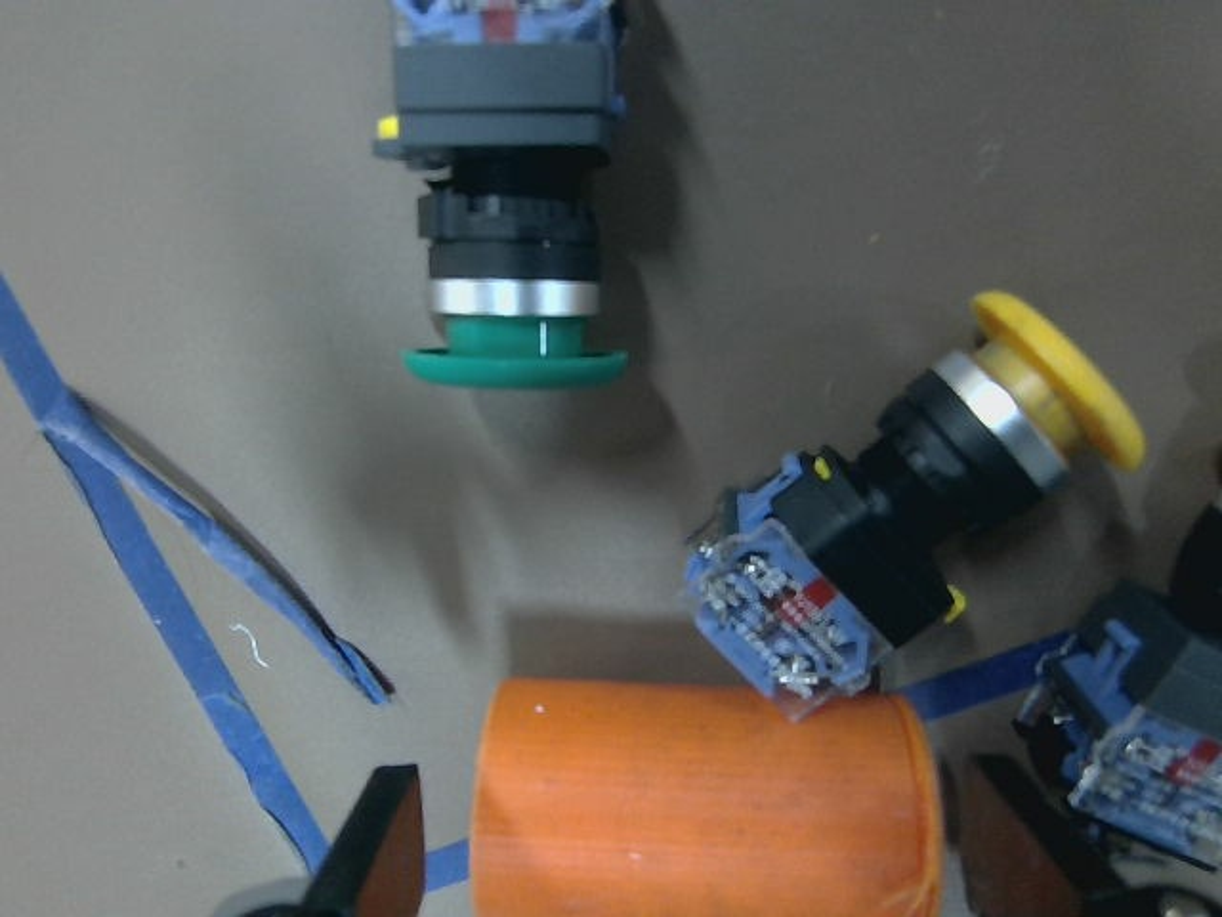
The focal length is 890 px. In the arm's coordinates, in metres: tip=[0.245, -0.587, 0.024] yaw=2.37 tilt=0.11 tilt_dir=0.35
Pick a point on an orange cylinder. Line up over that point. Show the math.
Orange cylinder: at (709, 803)
Where the gripper would land: (685, 779)
Gap right in the image ≈ 0.004 m
Gap up in the image ≈ 0.001 m
Image right, in the arm's axes = (cos(yaw), sin(yaw)) = (cos(2.37), sin(2.37)) = (-0.717, 0.697)
Image up, in the arm's axes = (-sin(yaw), cos(yaw)) = (-0.697, -0.717)
Move = gap right · image right + gap up · image up = 0.004 · (-0.717, 0.697) + 0.001 · (-0.697, -0.717) = (-0.004, 0.002) m
New position = tip + move = (0.245, -0.587) + (-0.004, 0.002) = (0.241, -0.585) m
Length of the move = √((-0.004)² + 0.002²) = 0.004 m
Lined up before the move (within 0.02 m)? 0.004 < 0.02, so yes
